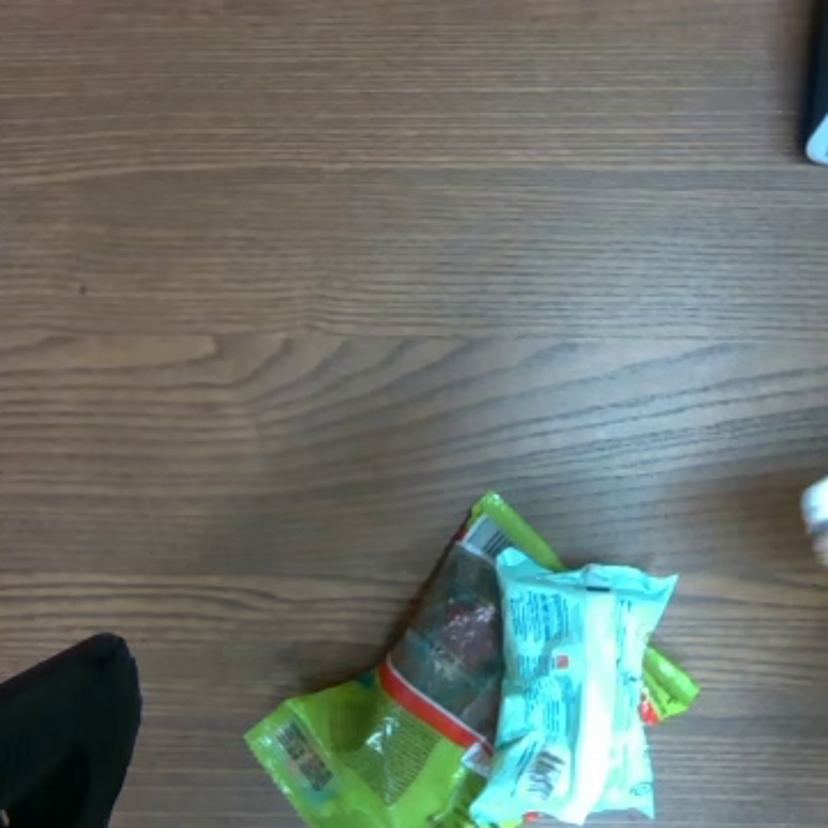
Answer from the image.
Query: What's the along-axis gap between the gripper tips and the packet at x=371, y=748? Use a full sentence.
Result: The forward offset of the packet at x=371, y=748 from the gripper's fingertips along the tool axis is 16.2 centimetres.
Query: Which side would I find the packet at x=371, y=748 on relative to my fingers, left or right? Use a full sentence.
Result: Relative to the end effector, the packet at x=371, y=748 falls on the left.
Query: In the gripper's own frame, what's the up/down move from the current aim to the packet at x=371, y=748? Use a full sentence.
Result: The vertical component of the packet at x=371, y=748's offset from the gripper axis, in the wrist image, is 20.7 centimetres down.
